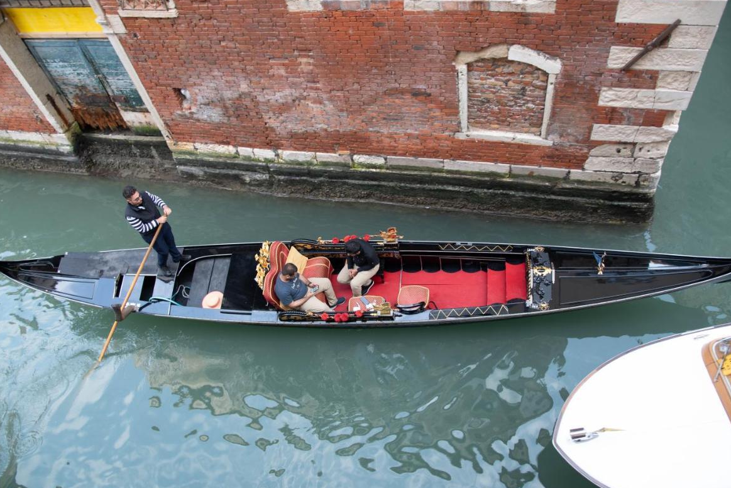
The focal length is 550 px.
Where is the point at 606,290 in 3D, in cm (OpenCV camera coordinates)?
(241, 47, 548)

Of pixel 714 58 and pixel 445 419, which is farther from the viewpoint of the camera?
pixel 714 58

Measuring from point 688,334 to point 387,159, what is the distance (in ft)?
13.0

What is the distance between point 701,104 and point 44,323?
9.46m

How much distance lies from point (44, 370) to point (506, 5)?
20.6 feet

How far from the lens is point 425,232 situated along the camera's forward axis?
23.6ft

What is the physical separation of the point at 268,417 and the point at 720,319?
4919 millimetres

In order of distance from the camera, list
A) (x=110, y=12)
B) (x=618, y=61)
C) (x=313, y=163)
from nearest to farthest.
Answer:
(x=618, y=61), (x=110, y=12), (x=313, y=163)

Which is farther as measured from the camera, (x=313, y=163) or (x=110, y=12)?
(x=313, y=163)

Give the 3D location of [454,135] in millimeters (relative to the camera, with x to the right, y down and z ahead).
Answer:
(1070, -1309, 6636)

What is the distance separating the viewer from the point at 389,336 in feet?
20.2

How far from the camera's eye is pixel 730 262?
5.25 m

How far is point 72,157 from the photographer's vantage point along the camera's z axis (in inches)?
343

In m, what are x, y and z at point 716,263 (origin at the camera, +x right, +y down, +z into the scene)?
(3.42, 0.19, 5.32)

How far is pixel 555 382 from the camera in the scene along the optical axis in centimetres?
563

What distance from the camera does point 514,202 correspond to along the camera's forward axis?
23.2 ft

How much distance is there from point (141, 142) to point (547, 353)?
6.50 meters

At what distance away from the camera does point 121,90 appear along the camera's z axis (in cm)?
803

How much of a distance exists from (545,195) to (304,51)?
3.40 metres

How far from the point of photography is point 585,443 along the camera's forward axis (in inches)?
177

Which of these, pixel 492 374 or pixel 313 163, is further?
pixel 313 163

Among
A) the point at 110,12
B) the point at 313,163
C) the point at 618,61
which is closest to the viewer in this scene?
the point at 618,61

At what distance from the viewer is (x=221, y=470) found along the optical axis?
534 cm
